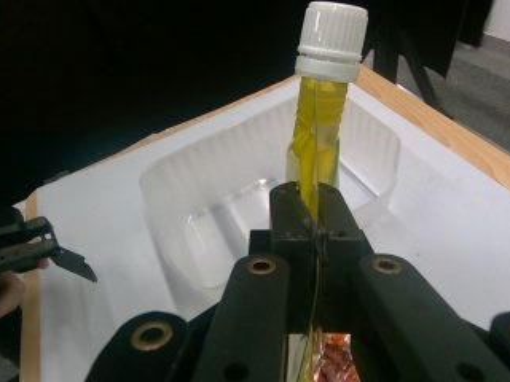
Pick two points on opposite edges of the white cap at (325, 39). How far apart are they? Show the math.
Actual size ≈ 1.8 cm
Endpoints: (302, 36), (360, 46)
Size in pixels = √((360 - 302)² + (46 - 36)²) = 59 px
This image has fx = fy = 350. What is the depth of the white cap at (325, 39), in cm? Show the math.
Distance from the camera = focal length · actual size / size in pixels = 350 · 1.8 / 59 = 10.7 cm
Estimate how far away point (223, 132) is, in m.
0.375
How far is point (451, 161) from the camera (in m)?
0.407
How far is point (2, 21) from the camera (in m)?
0.936
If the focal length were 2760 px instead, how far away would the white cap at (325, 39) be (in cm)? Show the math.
Distance from the camera = focal length · actual size / size in pixels = 2760 · 1.8 / 59 = 84.2 cm
